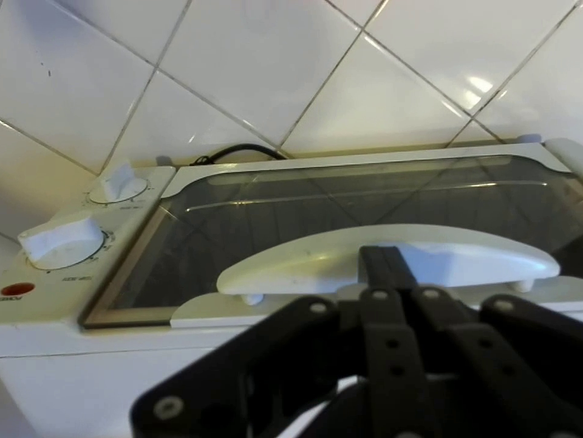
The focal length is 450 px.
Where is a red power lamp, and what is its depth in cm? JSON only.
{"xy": [18, 289], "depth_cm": 22.8}
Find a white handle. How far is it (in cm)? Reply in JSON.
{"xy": [286, 267], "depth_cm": 19.1}
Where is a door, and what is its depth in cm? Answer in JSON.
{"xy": [298, 213], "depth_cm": 29.4}
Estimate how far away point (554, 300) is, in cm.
18.7
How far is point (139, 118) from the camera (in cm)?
36.1
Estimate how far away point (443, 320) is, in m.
0.114
